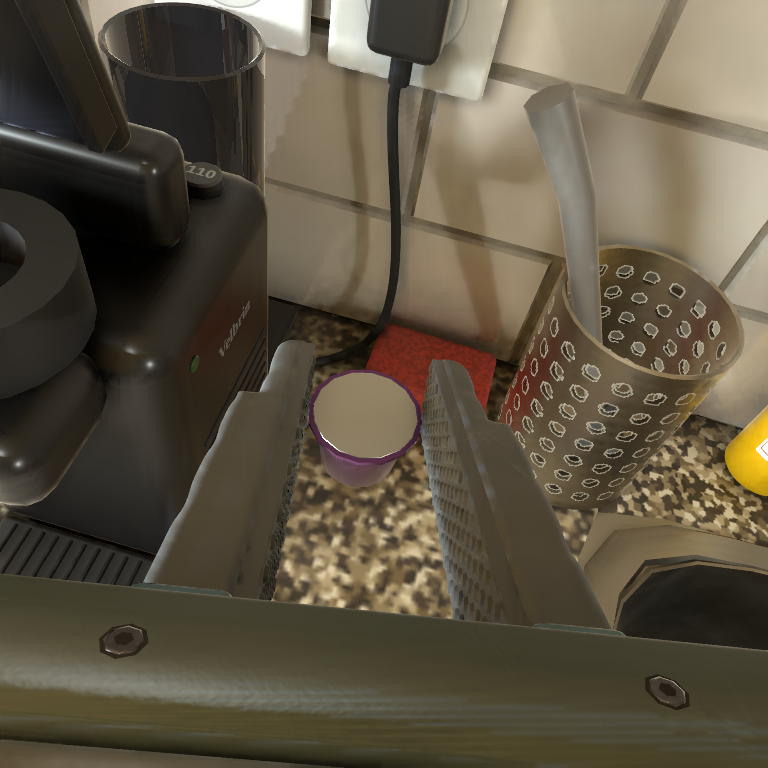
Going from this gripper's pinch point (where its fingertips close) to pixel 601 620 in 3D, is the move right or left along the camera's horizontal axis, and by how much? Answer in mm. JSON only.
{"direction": "right", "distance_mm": 37}

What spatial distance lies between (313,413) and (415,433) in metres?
0.032

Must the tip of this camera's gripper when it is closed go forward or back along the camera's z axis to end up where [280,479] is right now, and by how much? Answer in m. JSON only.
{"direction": "back", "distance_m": 0.084}

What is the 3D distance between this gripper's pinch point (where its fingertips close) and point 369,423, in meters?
0.013

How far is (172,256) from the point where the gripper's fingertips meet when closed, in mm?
107

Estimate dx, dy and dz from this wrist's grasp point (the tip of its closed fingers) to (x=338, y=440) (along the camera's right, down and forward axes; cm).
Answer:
(-0.9, 1.6, -1.0)

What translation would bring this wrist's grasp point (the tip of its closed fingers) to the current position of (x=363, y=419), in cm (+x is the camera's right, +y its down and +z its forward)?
(-0.2, 1.0, -0.4)

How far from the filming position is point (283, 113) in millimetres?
384

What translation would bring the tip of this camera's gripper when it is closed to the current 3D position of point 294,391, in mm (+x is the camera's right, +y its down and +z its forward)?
(-18, 1, -44)

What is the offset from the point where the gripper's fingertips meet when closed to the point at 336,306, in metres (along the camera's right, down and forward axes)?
(-0.031, -0.059, 0.285)

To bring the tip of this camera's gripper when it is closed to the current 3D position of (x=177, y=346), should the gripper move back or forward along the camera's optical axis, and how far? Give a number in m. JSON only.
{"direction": "forward", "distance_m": 0.036}

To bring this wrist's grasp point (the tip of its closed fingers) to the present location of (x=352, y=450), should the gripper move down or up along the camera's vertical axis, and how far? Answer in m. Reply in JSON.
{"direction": "down", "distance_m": 0.019}

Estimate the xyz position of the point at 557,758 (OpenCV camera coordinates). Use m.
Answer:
(0.016, 0.035, 0.062)

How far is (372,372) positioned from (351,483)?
3.7 cm

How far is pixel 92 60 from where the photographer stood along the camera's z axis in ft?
0.601

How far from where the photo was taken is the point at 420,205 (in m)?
0.409

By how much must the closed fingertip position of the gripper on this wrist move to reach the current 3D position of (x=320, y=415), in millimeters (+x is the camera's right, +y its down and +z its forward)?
(-15, 9, -6)

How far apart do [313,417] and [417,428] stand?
0.106 ft

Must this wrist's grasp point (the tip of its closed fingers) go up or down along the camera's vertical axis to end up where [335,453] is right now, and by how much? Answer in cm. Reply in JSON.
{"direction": "down", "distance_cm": 2.0}

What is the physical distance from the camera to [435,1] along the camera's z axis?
28.8 centimetres
